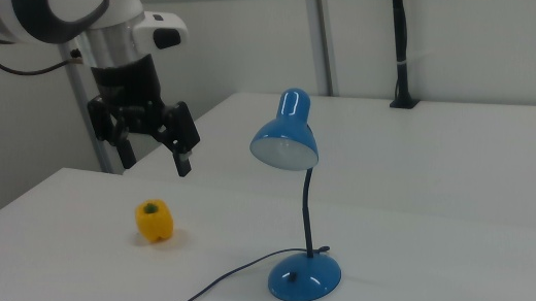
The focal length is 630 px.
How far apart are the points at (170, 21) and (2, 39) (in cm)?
18.9
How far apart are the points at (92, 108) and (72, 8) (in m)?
0.211
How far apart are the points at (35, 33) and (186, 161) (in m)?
0.258
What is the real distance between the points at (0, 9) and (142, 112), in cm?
21.8
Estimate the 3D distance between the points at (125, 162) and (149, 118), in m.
0.103
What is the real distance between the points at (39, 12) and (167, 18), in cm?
18.3
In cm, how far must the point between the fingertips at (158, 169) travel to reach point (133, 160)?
4.5
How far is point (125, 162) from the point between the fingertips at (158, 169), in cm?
4.7
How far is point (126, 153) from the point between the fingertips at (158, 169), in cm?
5.0
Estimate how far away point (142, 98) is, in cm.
77.9
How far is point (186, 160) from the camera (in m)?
0.842
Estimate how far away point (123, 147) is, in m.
0.870
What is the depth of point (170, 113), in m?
0.786
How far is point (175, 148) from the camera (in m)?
0.823
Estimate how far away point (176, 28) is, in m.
0.756
